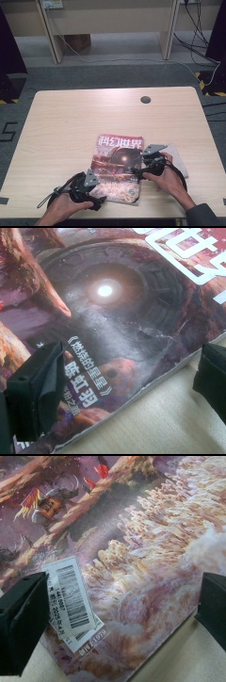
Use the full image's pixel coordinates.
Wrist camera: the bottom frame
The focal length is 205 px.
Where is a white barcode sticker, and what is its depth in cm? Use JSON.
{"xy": [73, 599], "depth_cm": 11.0}
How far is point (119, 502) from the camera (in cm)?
12.4
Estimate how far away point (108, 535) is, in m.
0.119
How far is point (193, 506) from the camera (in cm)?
12.5
